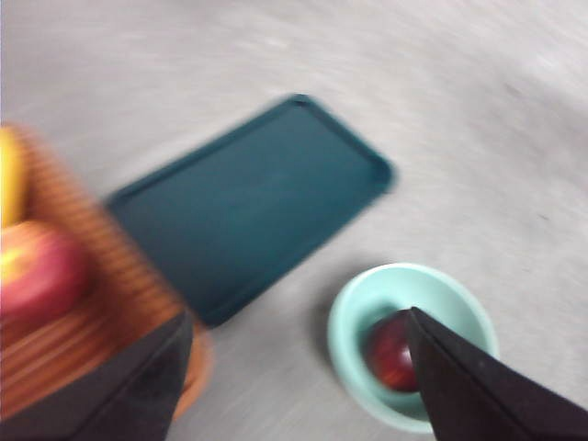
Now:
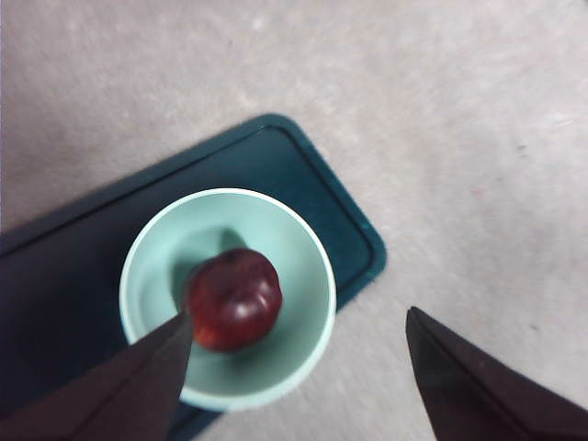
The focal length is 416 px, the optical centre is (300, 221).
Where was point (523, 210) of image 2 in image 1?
[521, 133]
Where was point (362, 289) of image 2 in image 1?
[380, 198]
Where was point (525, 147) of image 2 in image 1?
[517, 87]
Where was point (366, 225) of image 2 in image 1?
[380, 155]
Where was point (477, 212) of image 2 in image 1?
[476, 139]
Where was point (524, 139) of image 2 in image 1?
[515, 82]
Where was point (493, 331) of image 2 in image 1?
[503, 220]
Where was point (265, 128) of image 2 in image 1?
[291, 105]
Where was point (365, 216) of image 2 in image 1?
[375, 149]
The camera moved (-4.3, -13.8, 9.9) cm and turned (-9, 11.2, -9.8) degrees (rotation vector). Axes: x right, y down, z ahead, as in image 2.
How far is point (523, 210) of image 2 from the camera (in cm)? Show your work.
Match in image 1: (521, 133)
Lens distortion: small
With the camera's turn undone = (521, 133) rotated by (9, -11.2, 9.8) degrees = (448, 104)
Disparity in y = 104 - 210 = -106 px
Pixels from centre = 104 - 221 = -117 px
Depth = (focal length · move down - pixels from centre · move ahead) / disparity = (416 · (-13.8) - (-117) · 9.9) / (-106) = (-5740.8 - (-1158.3)) / (-106) = -4582.5 / (-106) = 43.2 cm
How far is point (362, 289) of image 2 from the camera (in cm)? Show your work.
Match in image 1: (380, 198)
Lens distortion: small
With the camera's turn undone = (380, 198) rotated by (9, -11.2, 9.8) degrees = (307, 140)
Disparity in y = 140 - 289 = -149 px
Pixels from centre = 140 - 221 = -81 px
Depth = (focal length · move down - pixels from centre · move ahead) / disparity = (416 · (-13.8) - (-81) · 9.9) / (-149) = (-5740.8 - (-801.9)) / (-149) = -4938.9 / (-149) = 33.1 cm
